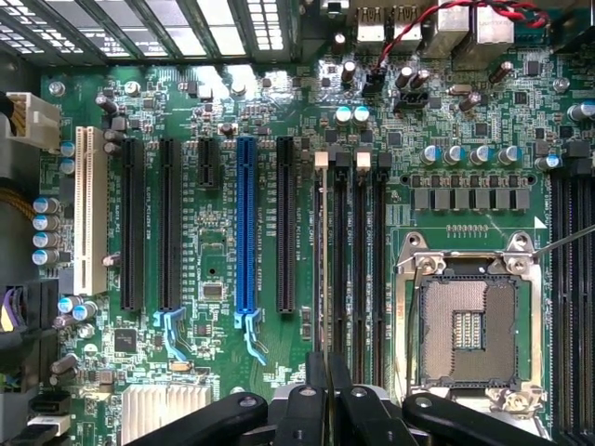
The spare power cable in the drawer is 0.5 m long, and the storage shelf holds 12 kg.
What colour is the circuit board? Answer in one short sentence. The circuit board is green.
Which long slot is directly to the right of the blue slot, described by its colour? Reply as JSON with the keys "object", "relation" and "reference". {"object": "black slot", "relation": "right of", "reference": "blue slot"}
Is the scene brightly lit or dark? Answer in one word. Bright
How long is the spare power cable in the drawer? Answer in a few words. 0.5 m
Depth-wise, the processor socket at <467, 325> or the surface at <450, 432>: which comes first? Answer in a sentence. When the processor socket at <467, 325> and the surface at <450, 432> are compared by distance to the camera, the closer is the surface at <450, 432>.
